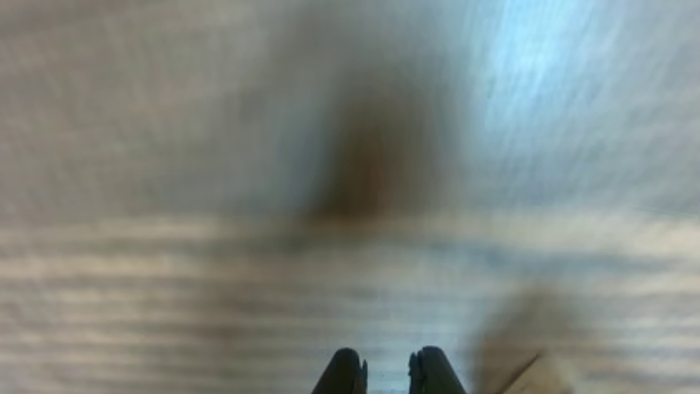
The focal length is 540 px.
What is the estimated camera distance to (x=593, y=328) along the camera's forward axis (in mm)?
130

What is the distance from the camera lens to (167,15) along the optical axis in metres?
0.130

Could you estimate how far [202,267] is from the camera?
13.9 centimetres

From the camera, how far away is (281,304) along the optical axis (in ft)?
0.454

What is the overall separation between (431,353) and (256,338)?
0.064 metres

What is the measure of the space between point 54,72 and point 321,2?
68mm

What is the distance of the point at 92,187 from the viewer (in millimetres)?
139

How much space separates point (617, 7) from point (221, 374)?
5.17 inches

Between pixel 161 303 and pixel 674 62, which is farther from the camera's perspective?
pixel 161 303

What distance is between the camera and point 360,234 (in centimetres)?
13.3

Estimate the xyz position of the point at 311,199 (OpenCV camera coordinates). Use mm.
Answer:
(-9, 1, 133)

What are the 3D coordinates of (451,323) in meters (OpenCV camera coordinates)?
(0.025, 0.031, 0.134)

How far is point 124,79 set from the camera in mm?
134

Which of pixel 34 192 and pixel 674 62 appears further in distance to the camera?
pixel 34 192

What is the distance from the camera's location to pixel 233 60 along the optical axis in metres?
0.130

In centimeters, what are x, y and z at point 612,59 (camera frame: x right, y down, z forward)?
(6.0, -3.1, 12.0)

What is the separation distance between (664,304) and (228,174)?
0.110 m

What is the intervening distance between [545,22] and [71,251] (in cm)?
13.0

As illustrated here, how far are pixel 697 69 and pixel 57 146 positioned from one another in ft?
0.505

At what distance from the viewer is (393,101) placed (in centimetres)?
12.7
